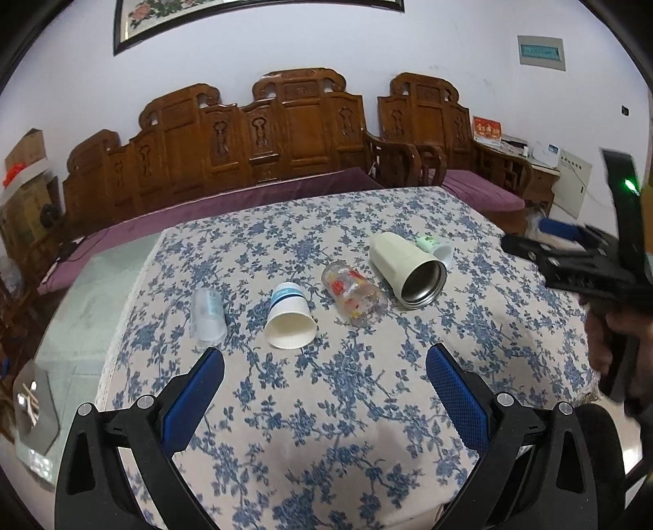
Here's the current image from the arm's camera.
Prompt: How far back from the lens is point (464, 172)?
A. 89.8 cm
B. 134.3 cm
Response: B

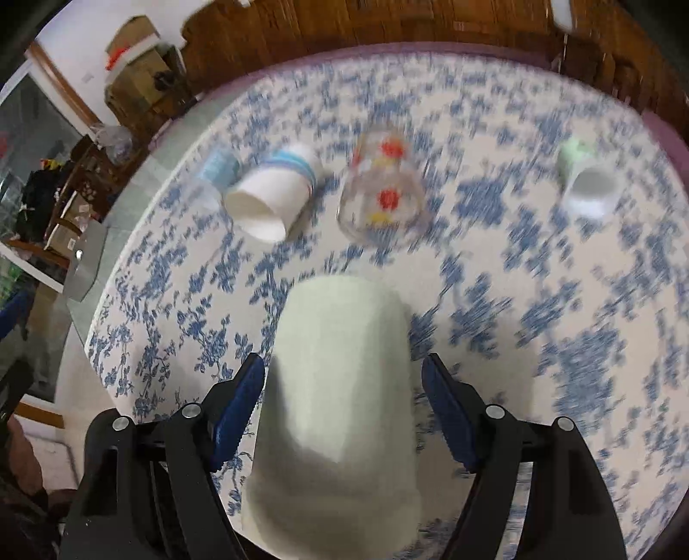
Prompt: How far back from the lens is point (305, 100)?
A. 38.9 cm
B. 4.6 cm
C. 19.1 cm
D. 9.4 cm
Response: A

